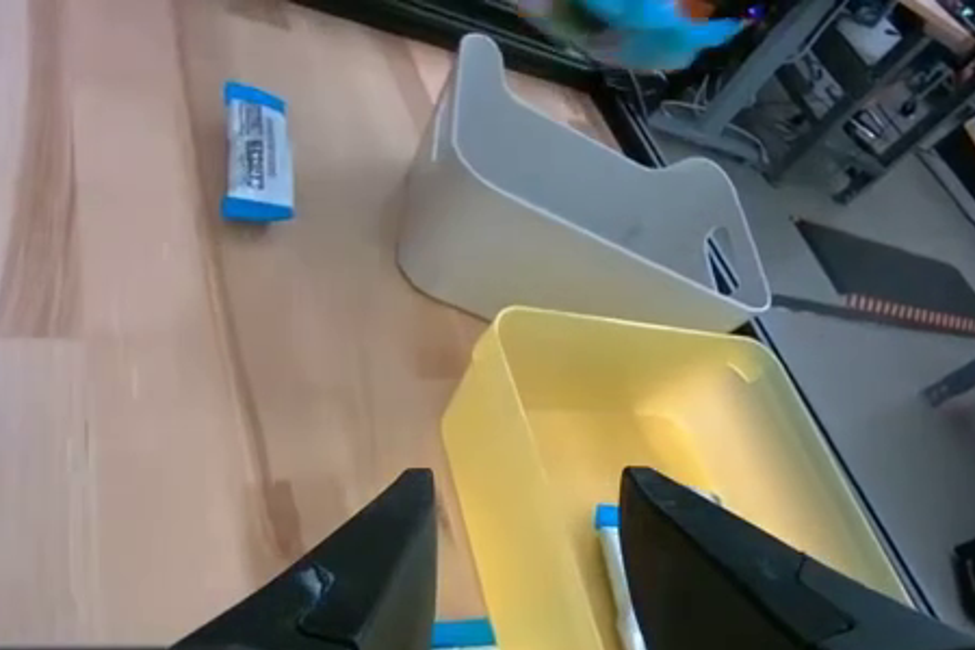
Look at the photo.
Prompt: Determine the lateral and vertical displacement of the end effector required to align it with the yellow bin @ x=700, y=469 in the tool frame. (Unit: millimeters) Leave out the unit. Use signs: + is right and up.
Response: 115, -129

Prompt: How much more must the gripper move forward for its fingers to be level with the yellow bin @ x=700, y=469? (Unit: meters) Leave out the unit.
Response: 0.263

